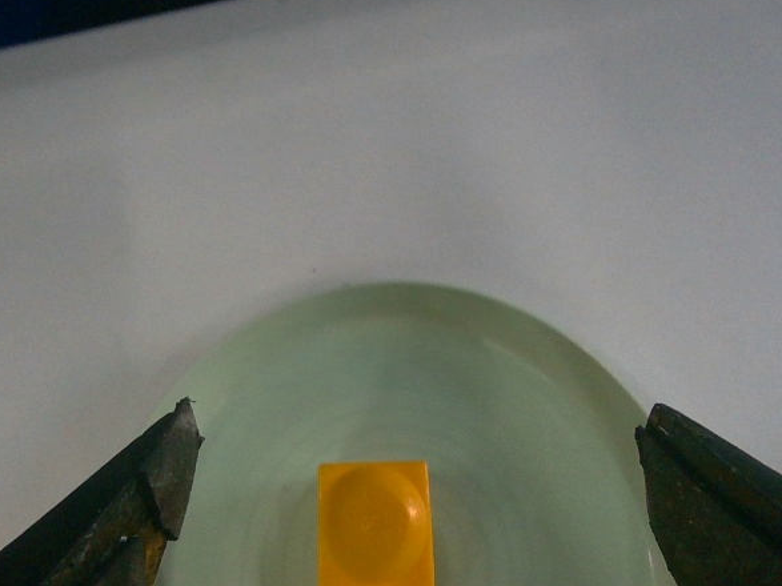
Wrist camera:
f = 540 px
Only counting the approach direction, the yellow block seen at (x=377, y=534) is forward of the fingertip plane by 1.2 cm.
